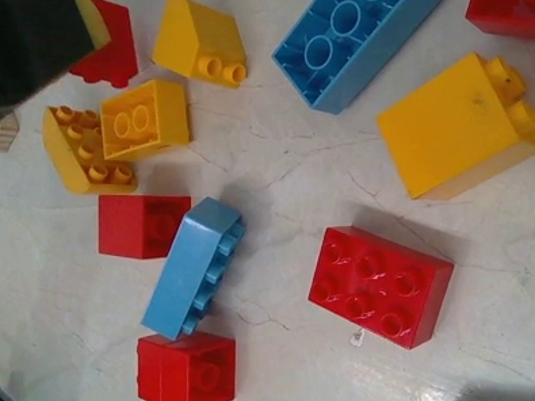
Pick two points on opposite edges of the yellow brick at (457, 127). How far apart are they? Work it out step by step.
Actual span: about 4.8 cm
Endpoints: (395, 161), (523, 93)
Apparent span = sqrt((523 - 395)^2 + (161 - 93)^2) = 145 px
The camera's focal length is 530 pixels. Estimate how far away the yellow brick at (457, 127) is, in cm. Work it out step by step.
Distance from the camera = focal length * actual span / apparent span = 530 * 4.8 / 145 = 17.5 cm
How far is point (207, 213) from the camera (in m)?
0.246
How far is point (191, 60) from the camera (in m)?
0.233
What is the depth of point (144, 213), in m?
0.260
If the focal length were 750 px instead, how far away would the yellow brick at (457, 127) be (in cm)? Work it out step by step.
Distance from the camera = focal length * actual span / apparent span = 750 * 4.8 / 145 = 24.8 cm
